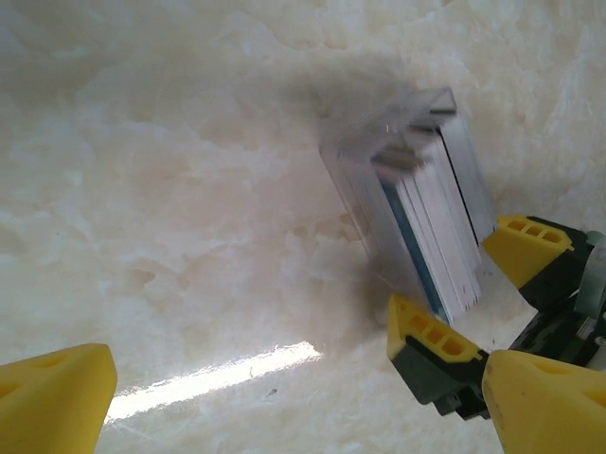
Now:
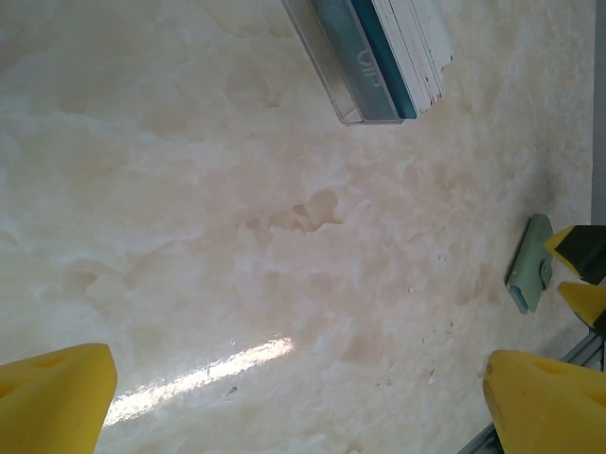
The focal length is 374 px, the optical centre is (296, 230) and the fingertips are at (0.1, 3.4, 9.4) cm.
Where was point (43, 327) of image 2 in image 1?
[105, 320]
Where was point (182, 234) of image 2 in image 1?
[233, 238]
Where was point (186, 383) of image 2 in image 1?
[230, 382]
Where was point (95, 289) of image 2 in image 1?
[152, 287]
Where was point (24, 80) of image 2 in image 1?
[100, 91]
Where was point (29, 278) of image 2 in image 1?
[96, 274]
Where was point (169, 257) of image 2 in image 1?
[221, 260]
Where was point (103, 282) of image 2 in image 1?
[160, 281]
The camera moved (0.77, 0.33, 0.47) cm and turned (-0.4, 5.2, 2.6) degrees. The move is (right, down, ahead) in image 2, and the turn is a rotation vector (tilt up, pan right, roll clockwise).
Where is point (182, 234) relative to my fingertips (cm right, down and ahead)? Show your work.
In image 1: (233, 238)
Lens distortion: small
Without the rotation = (233, 238) rotated by (0.4, -5.2, -2.6) degrees = (198, 239)
Shift in x = 198 − 182 = 16 px
Pixels from centre = 198 − 296 = -98 px
Depth = (focal length × move right − pixels from centre × move ahead) / shift = (374 × 0.77 − (-98) × 0.47) / 16 = (287.98 − (-46.06)) / 16 = 334.04 / 16 = 20.9 cm
Right of the camera = (x − centre x) × depth / focal length = (182 − 296) × 20.9 / 374 = -6.4 cm
Down from the camera = (y − centre y) × depth / focal length = (234 − 230) × 20.9 / 374 = 0.2 cm
Offset = (right, down, depth) − fingertips = (-6.4, 0.2, 20.9) − (0.1, 3.4, 9.4) = (-6.5, -3.2, 11.5) cm
Would closing now pinch that exact spot? no
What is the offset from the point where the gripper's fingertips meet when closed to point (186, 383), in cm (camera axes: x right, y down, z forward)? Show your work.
In image 1: (230, 382)
Lens distortion: small
Without the rotation = (230, 382) rotated by (0.4, -5.2, -2.6) degrees = (202, 386)
Shift in x = 202 − 186 = 16 px
Pixels from centre = 202 − 296 = -94 px
Depth = (focal length × move right − pixels from centre × move ahead) / shift = (374 × 0.77 − (-94) × 0.47) / 16 = (287.98 − (-44.18)) / 16 = 332.16 / 16 = 20.8 cm
Right of the camera = (x − centre x) × depth / focal length = (186 − 296) × 20.8 / 374 = -6.1 cm
Down from the camera = (y − centre y) × depth / focal length = (383 − 230) × 20.8 / 374 = 8.5 cm
Offset = (right, down, depth) − fingertips = (-6.1, 8.5, 20.8) − (0.1, 3.4, 9.4) = (-6.2, 5.1, 11.4) cm
Would closing now pinch that exact spot? no
